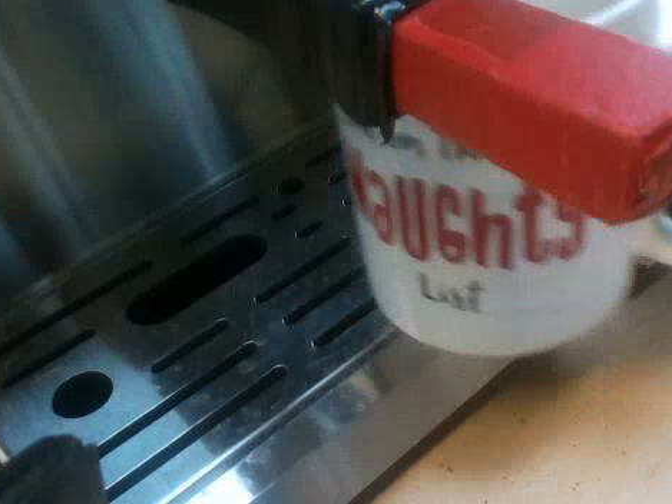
**How far back is the spot at pixel (62, 297) relative to the spot at pixel (78, 464), as seen by the camera? Round it.**
~0.20 meters

**Give me the depth of the spot at pixel (231, 324). Round it.**
~0.29 meters

**Distance between the spot at pixel (166, 269) and the spot at pixel (62, 297) please
Round it.**
~0.04 meters

**What depth does the camera see the spot at pixel (195, 241) at? Round it.**
~0.32 meters

**How far apart are the spot at pixel (195, 241) and the spot at pixel (231, 324) in real space, point to point? Round it.**
~0.05 meters

**Find the depth of the spot at pixel (166, 269). Round it.**
~0.31 meters

